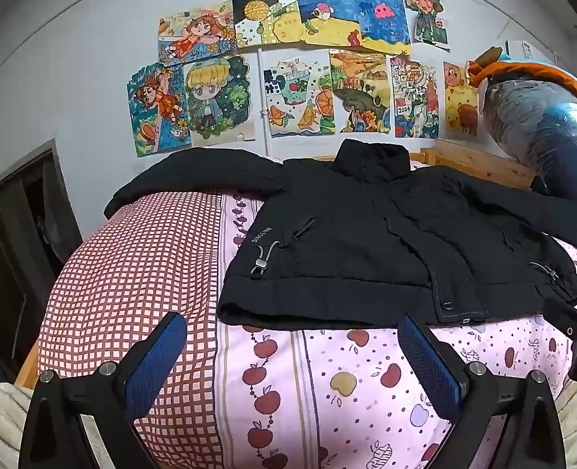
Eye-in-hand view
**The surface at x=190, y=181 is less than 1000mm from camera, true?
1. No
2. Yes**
2. Yes

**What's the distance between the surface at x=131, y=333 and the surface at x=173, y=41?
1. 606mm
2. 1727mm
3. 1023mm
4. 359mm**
3. 1023mm

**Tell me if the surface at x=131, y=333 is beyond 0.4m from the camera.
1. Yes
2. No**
2. No

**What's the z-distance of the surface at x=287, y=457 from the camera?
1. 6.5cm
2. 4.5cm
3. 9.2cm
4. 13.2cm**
4. 13.2cm

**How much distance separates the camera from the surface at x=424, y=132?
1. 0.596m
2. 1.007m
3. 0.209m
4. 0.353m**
2. 1.007m

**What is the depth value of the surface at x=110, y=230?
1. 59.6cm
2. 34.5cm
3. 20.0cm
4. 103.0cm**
2. 34.5cm

